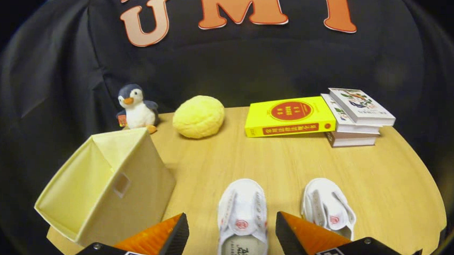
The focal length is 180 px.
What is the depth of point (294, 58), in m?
0.609
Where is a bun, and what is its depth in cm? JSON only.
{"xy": [198, 116], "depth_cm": 51.0}
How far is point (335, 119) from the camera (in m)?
0.431
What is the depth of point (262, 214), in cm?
23.6
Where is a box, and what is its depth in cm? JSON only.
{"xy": [109, 188], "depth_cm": 19.6}
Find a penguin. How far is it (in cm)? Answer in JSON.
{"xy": [137, 107], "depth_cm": 58.2}
